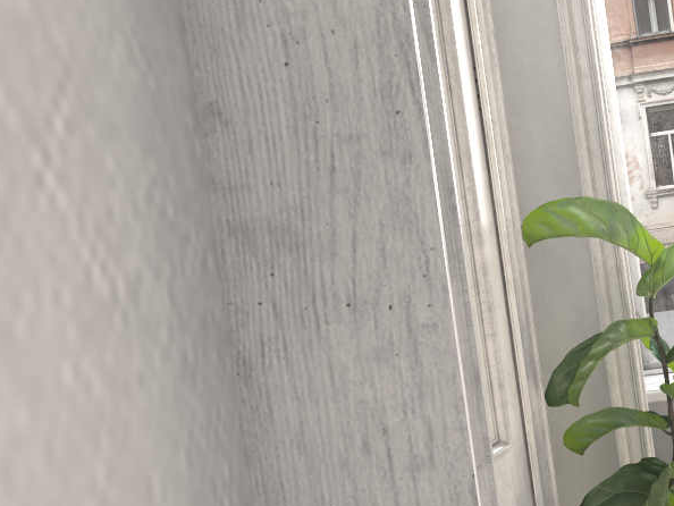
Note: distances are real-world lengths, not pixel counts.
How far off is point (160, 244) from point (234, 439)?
5 cm

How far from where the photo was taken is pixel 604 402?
3.15 metres

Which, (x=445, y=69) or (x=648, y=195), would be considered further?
(x=648, y=195)

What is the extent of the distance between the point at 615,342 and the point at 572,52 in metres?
0.98

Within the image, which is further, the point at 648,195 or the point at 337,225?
the point at 648,195

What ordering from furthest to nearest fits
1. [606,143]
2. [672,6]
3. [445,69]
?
[672,6], [606,143], [445,69]

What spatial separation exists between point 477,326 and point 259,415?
2174 mm

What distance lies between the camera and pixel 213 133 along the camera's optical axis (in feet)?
0.76

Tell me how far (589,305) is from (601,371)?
212 millimetres

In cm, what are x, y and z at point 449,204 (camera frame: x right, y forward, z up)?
(15, 130, 6)

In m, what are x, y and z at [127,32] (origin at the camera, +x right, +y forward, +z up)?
(-0.04, 0.20, 0.04)

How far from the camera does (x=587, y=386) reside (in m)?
3.15

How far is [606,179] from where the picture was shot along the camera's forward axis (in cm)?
309

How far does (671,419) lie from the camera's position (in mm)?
2646

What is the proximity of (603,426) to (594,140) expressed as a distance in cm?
90

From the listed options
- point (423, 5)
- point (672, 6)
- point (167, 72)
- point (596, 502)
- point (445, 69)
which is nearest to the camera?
point (167, 72)

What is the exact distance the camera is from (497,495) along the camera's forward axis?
132 cm

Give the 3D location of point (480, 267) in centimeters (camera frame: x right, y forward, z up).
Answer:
(34, 239, -3)

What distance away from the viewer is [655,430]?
339cm

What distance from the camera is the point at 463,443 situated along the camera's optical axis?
225 millimetres

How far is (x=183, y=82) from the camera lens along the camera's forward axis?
0.74ft

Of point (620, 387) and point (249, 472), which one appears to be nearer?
point (249, 472)

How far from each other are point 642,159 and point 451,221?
248 cm
